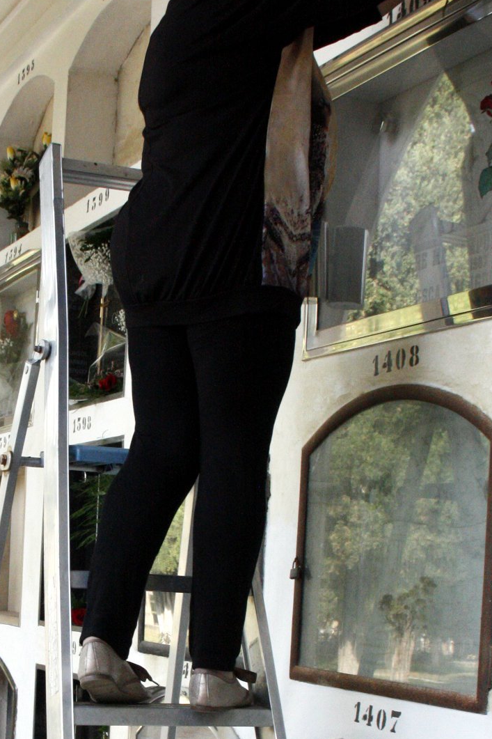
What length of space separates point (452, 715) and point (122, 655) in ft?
1.74

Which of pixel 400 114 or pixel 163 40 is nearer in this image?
pixel 163 40

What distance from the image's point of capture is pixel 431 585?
2032mm

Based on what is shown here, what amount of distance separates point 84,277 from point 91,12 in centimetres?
75

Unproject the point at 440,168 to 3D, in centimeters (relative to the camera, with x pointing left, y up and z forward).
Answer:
(-32, 33, 221)

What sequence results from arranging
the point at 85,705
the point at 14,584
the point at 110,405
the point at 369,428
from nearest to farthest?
the point at 85,705, the point at 369,428, the point at 110,405, the point at 14,584

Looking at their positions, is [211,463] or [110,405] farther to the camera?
[110,405]

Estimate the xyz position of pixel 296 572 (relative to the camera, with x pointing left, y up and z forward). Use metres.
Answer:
(-0.10, -0.38, 2.38)

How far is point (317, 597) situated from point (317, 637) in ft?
0.25

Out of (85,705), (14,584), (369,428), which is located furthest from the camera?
(14,584)

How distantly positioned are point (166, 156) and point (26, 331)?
2552 mm

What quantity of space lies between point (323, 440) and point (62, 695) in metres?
0.92

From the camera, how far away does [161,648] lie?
2.95 metres

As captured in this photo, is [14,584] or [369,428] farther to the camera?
[14,584]

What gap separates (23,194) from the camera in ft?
14.4

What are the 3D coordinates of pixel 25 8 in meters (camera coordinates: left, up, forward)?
(0.70, 1.13, 4.18)

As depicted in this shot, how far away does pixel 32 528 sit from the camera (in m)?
3.80

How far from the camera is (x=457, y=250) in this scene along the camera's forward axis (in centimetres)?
211

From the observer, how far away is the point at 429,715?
78.0 inches

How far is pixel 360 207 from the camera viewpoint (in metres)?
2.41

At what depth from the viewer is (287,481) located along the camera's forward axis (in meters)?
2.50

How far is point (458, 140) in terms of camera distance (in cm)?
218

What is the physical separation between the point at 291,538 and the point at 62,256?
2.51 feet
